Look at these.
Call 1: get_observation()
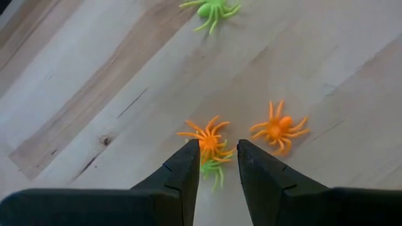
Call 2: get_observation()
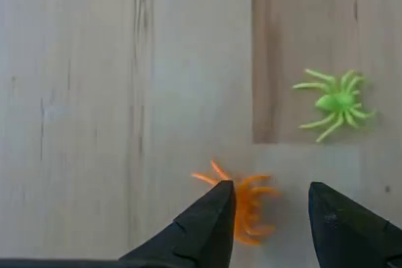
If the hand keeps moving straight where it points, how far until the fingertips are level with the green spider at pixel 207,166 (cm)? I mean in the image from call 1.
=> 1.0 centimeters
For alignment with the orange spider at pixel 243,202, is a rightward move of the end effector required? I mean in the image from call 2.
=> No
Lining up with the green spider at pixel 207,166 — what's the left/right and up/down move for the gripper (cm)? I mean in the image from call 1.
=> Left by 0.7 centimeters, then down by 1.7 centimeters
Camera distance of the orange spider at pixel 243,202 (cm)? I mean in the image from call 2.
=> 11.6 centimeters
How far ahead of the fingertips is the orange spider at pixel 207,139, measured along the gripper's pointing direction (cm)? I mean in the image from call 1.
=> 1.3 centimeters
